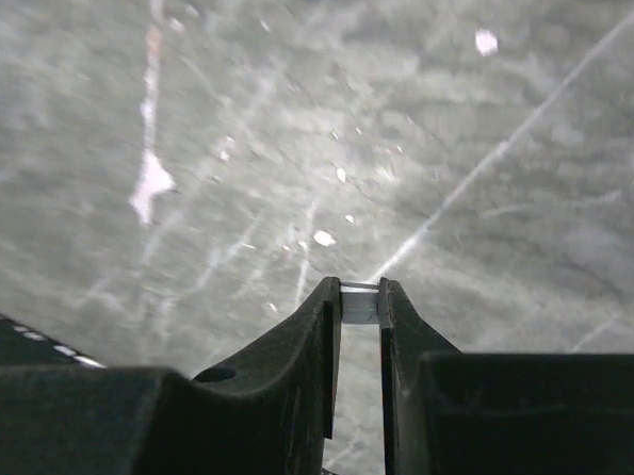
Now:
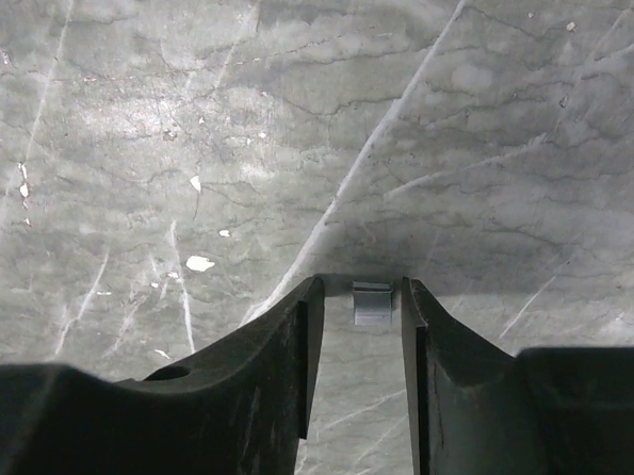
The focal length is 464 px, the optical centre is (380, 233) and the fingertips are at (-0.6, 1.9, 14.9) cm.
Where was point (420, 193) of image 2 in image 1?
[508, 219]
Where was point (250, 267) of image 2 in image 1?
[361, 251]
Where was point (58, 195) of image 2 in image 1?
[244, 164]
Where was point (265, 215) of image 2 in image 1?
[384, 211]
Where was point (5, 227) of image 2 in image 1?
[202, 179]
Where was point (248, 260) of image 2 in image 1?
[361, 244]
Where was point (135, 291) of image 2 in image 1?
[271, 250]
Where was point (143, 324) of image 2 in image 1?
[267, 278]
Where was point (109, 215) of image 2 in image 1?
[273, 186]
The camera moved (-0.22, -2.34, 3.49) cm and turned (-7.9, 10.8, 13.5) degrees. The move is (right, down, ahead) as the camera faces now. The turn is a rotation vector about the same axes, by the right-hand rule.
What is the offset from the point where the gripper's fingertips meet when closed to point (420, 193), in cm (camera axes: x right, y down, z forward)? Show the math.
Match in image 1: (508, 219)
Lens distortion: small
With the camera's turn undone = (508, 219) rotated by (7.9, -10.8, -13.5) degrees = (405, 137)
Parallax in y = 137 - 193 = -56 px
Pixels from centre = 137 - 233 = -96 px
Depth = (focal length * move down - pixels from centre * move ahead) / parallax = (464 * (-2.34) - (-96) * 3.49) / (-56) = (-1085.76 - (-335.04)) / (-56) = -750.72 / (-56) = 13.4 cm
Right of the camera = (x - centre x) * depth / focal length = (420 - 380) * 13.4 / 464 = 1.2 cm
Down from the camera = (y - centre y) * depth / focal length = (193 - 233) * 13.4 / 464 = -1.2 cm
Offset = (right, down, depth) - fingertips = (1.2, -1.2, 13.4) - (-0.6, 1.9, 14.9) = (1.8, -3.1, -1.5) cm
If I closed now, would that point be between the fingertips? no
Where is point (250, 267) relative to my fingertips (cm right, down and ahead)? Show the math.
Match in image 1: (361, 251)
Lens distortion: small
With the camera's turn undone = (361, 251) rotated by (7.9, -10.8, -13.5) degrees = (269, 201)
Parallax in y = 201 - 267 = -66 px
Pixels from centre = 201 - 233 = -32 px
Depth = (focal length * move down - pixels from centre * move ahead) / parallax = (464 * (-2.34) - (-32) * 3.49) / (-66) = (-1085.76 - (-111.68)) / (-66) = -974.08 / (-66) = 14.8 cm
Right of the camera = (x - centre x) * depth / focal length = (250 - 380) * 14.8 / 464 = -4.1 cm
Down from the camera = (y - centre y) * depth / focal length = (267 - 233) * 14.8 / 464 = 1.1 cm
Offset = (right, down, depth) - fingertips = (-4.1, 1.1, 14.8) - (-0.6, 1.9, 14.9) = (-3.5, -0.8, -0.1) cm
If I closed now, would that point be between the fingertips? maybe
